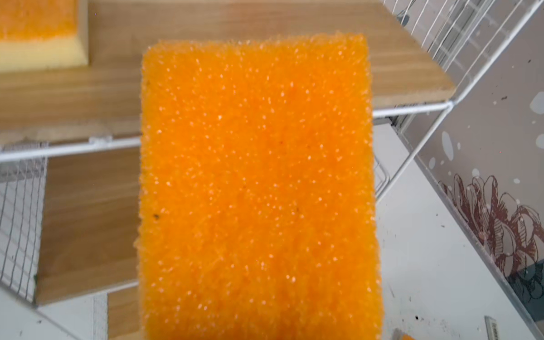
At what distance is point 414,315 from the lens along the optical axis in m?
0.53

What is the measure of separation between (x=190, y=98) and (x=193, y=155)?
13 mm

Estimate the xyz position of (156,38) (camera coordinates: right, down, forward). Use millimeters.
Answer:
(-64, -67, 170)

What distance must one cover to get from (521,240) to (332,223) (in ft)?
2.38

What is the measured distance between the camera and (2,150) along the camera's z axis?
125 millimetres

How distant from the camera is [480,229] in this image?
2.258 feet

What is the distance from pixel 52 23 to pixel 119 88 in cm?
3.5

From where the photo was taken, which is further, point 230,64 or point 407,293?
point 407,293

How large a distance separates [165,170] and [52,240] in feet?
0.85

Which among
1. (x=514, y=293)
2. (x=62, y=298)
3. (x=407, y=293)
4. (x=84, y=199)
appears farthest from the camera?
(x=514, y=293)

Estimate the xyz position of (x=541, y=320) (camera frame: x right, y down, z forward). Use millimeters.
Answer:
(518, 272, 596)

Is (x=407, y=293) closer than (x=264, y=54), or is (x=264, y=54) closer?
(x=264, y=54)

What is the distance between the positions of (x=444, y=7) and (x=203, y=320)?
76.6 centimetres

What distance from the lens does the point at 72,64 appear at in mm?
144

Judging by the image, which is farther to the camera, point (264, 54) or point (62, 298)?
point (62, 298)

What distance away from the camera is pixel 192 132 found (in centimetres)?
7.2

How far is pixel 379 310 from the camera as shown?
70mm

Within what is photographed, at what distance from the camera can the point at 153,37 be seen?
171mm

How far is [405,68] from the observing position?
196mm

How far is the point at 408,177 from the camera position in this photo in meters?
0.72

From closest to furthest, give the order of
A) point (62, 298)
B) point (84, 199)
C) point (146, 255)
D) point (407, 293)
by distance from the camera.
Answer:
point (146, 255)
point (62, 298)
point (84, 199)
point (407, 293)

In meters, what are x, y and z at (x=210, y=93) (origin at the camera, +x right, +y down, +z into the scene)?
(-0.015, -0.017, 0.074)

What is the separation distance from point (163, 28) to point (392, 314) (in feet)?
1.77
